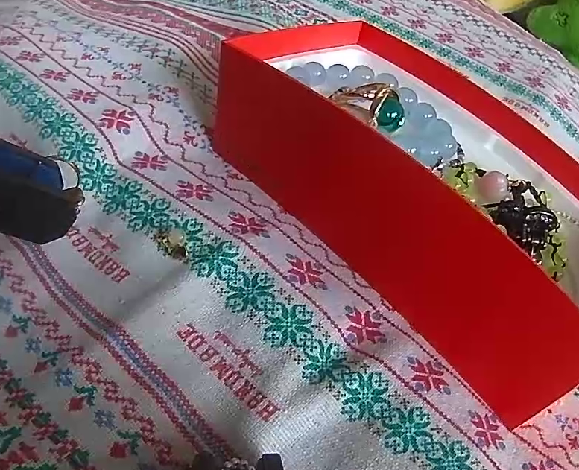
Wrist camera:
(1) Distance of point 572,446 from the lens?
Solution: About 5 in.
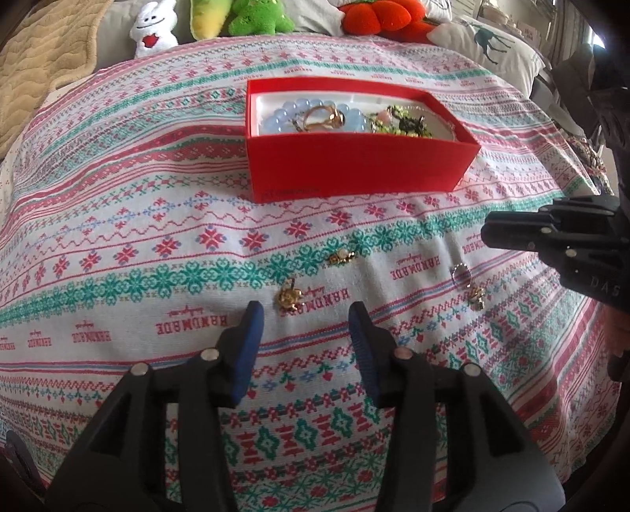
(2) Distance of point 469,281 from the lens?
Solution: About 6 in.
